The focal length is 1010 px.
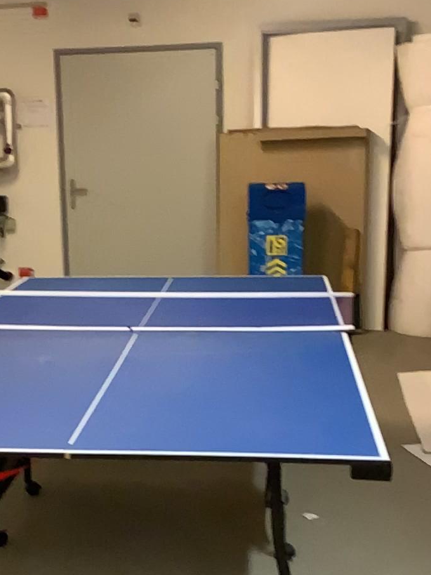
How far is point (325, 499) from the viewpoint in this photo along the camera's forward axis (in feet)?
13.5

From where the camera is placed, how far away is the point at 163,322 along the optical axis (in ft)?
12.1

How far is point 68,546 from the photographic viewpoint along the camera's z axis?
11.9 feet

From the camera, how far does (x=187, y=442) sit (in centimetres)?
238

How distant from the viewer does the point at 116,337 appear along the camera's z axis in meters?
3.49

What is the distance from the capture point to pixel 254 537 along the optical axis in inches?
148

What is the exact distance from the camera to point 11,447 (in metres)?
2.35

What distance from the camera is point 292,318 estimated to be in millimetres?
3727
